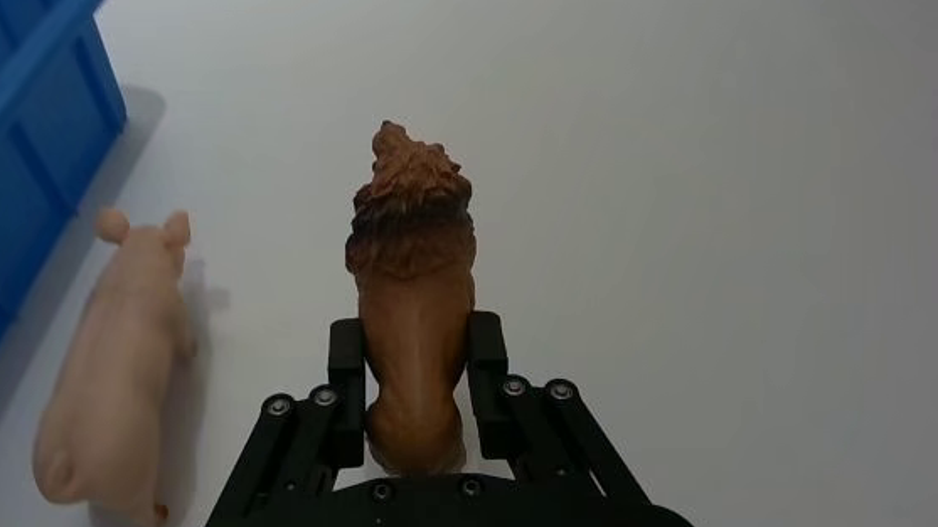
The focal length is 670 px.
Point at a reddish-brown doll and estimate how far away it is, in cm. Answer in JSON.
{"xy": [410, 253], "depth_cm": 15.9}
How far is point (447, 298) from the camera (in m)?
0.159
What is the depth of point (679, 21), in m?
0.354
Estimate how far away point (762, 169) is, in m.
0.287
